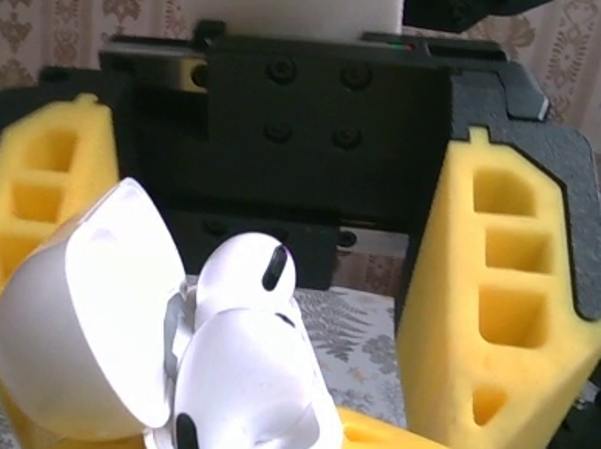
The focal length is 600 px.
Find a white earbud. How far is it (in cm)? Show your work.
Location: (249, 378)
Edges: (176, 385), (319, 385)
Apparent size = 319 - 176 = 143 px
Real size ≈ 1.6 cm
Depth = focal length · real size / apparent size = 600 · 1.6 / 143 = 6.7 cm
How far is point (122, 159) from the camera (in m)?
0.131
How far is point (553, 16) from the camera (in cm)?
61.5
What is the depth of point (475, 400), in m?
0.088
